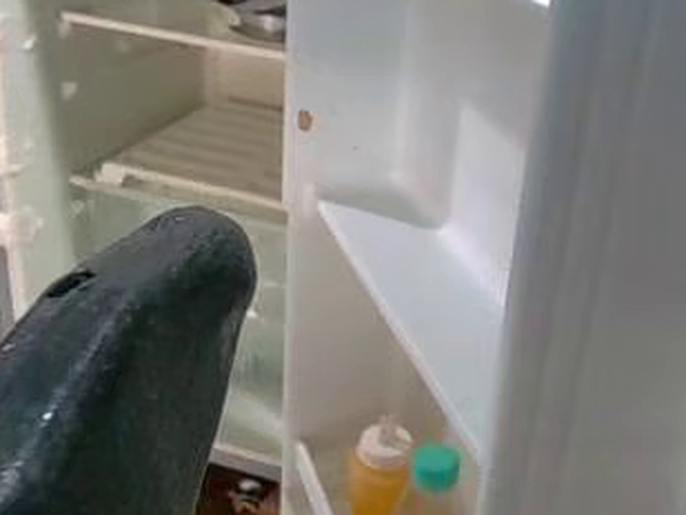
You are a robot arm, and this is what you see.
For this image, determine the depth of the spot at 238,258.
=> Approximately 0.101m
what is distance of the spot at 613,189 to the camera
=> Approximately 0.278m
Which is at a greater distance from the camera, the spot at 576,245 or the spot at 5,152?
=> The spot at 5,152
The spot at 498,120 — depth?
=> Approximately 0.498m
In this picture, how far from the camera is the spot at 174,129?
=> Approximately 1.062m
Work out how far the spot at 620,502 is from the camera's viewpoint.
=> Approximately 0.350m
Could you work out the distance between the spot at 5,152 and the spot at 620,502?
=> Approximately 0.730m
Calculate the distance from the spot at 498,120 to the spot at 238,258.
=> Approximately 0.416m
